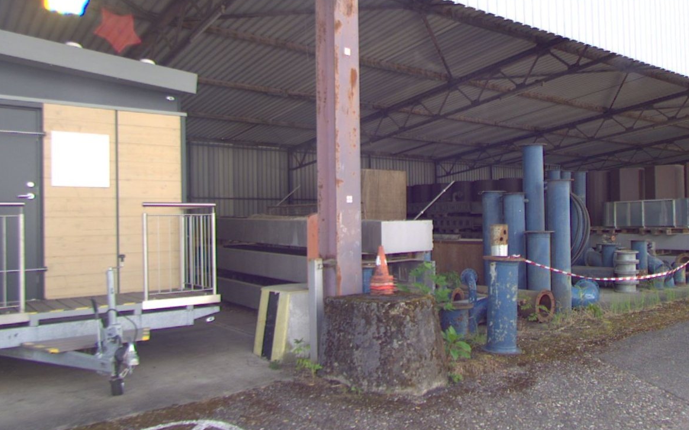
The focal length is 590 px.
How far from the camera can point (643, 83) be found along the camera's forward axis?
670 inches

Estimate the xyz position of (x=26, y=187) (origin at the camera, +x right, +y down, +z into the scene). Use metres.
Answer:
(-3.21, -0.27, 6.17)

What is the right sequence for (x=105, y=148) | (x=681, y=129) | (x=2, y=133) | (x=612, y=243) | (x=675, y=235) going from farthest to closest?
(x=681, y=129) > (x=675, y=235) > (x=612, y=243) > (x=105, y=148) > (x=2, y=133)

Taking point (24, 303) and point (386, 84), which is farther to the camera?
point (386, 84)

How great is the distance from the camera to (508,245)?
8.70 meters

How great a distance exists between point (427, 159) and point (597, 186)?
34.7ft

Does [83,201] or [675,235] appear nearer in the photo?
[83,201]

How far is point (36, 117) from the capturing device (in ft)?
20.3

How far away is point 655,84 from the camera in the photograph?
682 inches

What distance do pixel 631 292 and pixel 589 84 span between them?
27.2 feet

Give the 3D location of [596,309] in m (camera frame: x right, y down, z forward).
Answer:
(3.58, 1.28, 8.12)

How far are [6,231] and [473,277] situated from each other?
17.1 ft

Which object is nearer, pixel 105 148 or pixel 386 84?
pixel 105 148

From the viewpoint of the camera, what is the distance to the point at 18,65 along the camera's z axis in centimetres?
610

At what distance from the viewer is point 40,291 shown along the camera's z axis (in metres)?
6.21

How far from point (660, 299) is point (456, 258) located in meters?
3.33

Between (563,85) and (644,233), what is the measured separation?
511 cm

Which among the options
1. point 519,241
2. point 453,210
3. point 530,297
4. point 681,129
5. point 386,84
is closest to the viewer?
point 530,297

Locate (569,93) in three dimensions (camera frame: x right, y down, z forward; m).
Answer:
(6.92, -3.59, 17.55)

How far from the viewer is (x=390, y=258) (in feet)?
22.9

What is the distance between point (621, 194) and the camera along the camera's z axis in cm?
1540

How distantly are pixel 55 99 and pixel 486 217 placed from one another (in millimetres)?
6044

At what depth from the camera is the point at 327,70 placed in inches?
241
